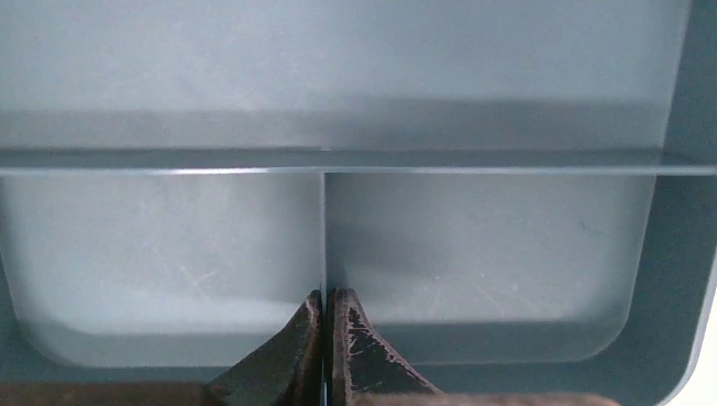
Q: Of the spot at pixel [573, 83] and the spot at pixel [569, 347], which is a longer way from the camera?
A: the spot at pixel [569, 347]
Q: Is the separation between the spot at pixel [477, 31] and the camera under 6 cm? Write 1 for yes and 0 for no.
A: 0
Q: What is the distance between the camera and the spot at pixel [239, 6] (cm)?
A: 12.7 cm
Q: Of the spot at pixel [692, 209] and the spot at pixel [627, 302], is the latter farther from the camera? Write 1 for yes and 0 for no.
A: 1
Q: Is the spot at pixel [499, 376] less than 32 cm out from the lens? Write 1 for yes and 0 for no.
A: 1
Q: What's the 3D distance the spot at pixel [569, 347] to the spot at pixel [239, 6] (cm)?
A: 14.8 cm
